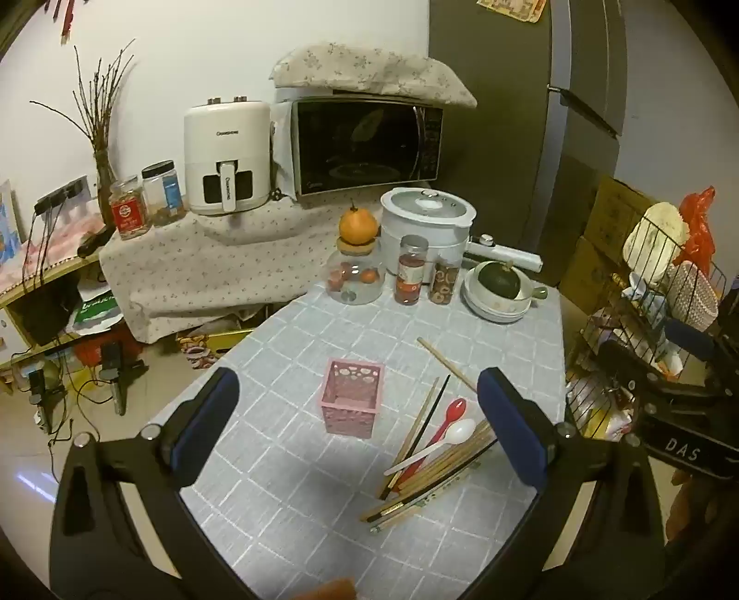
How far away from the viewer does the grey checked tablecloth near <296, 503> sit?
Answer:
About 294 millimeters from the camera.
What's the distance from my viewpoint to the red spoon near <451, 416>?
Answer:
It's about 403 millimeters away.
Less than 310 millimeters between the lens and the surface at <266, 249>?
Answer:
No.
